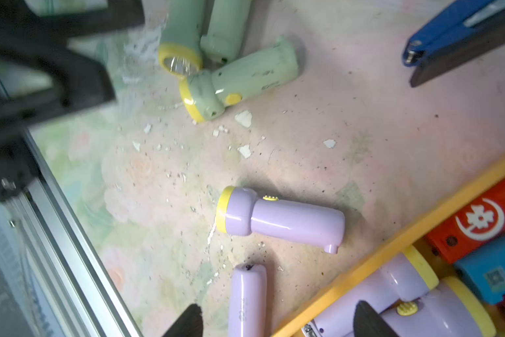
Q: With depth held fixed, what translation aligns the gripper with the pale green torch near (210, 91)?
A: left: 2.5 inches and up: 2.6 inches
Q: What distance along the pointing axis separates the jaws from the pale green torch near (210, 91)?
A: 6.9 inches
